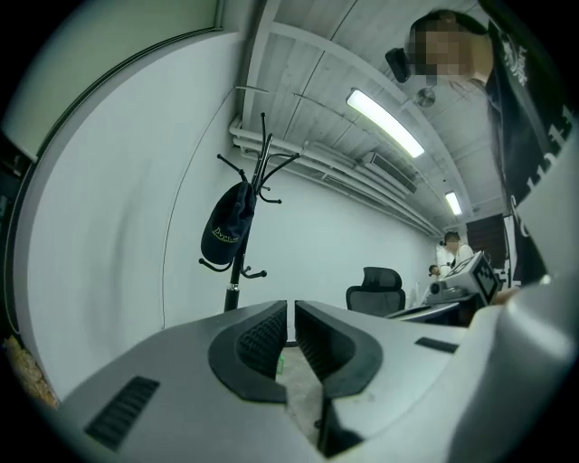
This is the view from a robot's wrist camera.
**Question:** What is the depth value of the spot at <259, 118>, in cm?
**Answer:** approximately 150.6 cm

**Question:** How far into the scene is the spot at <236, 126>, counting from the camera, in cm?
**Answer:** approximately 137.6 cm

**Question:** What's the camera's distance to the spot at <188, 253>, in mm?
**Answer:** approximately 1177 mm

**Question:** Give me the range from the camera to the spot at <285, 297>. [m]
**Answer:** approximately 1.695 m

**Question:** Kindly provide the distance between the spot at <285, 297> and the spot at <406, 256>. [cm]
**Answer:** approximately 299.9 cm

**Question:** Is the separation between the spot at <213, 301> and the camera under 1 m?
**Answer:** no

